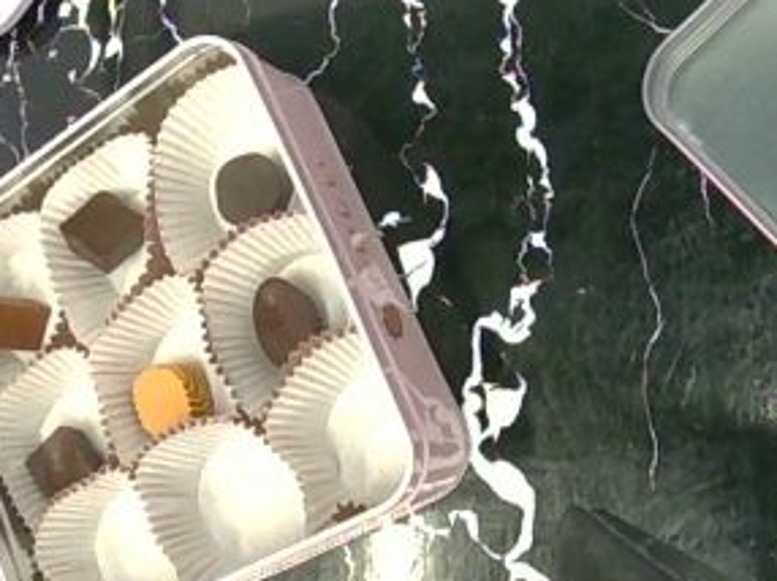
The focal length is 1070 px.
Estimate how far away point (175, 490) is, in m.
0.421
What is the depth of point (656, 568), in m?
0.115
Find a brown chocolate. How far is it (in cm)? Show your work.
Location: (283, 316)
Edge pixels: (257, 336), (306, 294)
Span in pixels = √((306 − 257)² + (336 − 294)²) = 65 px
Real span ≈ 2.5 cm
Distance from the camera = focal length × real span / span in pixels = 1070 × 2.5 / 65 = 41.2 cm
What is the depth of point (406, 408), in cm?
34.8
